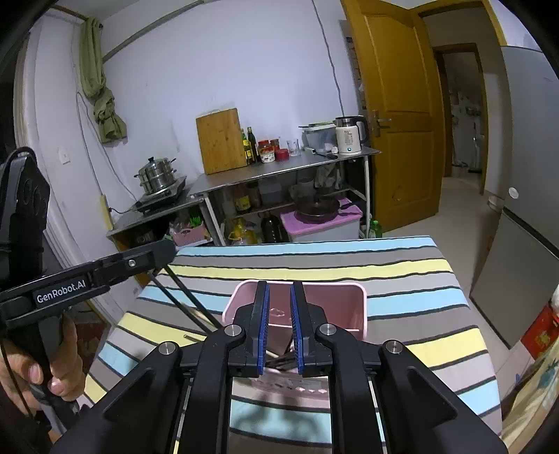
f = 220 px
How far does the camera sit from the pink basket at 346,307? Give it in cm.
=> 22.8 cm.
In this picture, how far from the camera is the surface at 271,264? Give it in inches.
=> It's 20.0 in away.
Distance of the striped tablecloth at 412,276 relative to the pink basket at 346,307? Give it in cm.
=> About 23.6 cm.
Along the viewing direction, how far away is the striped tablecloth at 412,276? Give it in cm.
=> Its depth is about 36.6 cm.
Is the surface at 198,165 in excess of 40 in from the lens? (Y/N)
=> Y
